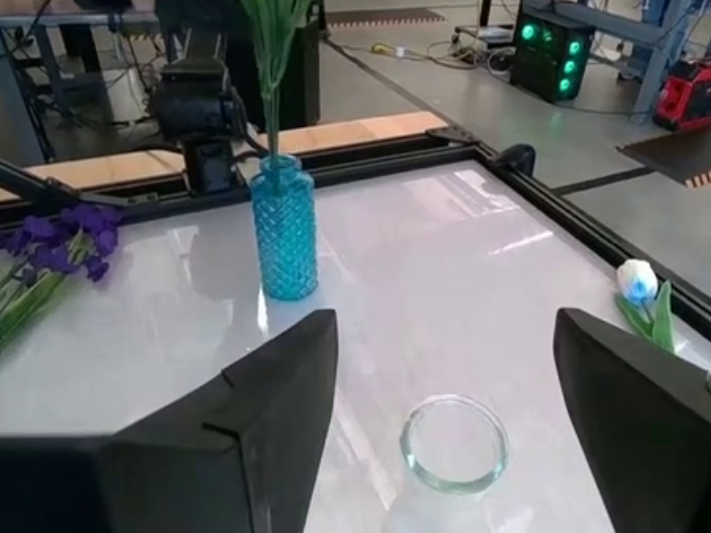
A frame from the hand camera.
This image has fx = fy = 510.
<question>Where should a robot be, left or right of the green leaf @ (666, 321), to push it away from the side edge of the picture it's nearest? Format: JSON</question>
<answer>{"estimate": "right"}</answer>
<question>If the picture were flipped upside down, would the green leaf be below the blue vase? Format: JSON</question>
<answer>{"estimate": "no"}</answer>
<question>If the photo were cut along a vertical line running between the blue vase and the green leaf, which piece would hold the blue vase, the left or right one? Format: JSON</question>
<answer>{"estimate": "left"}</answer>
